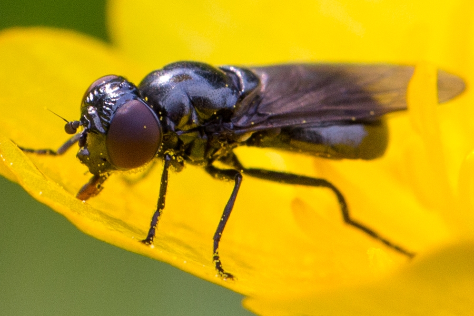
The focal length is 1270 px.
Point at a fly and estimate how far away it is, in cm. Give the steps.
Pixel: (239, 118)
Edge pixels: (25, 150), (464, 87)
Size in the image = √((464 - 25)² + (150 - 87)²) = 443 px
Real size ≈ 1.1 cm
Depth = focal length · real size / size in the image = 1270 · 1.1 / 443 = 3.2 cm
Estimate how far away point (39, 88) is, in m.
0.035
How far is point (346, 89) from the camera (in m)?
0.033
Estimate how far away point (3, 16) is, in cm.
4.0
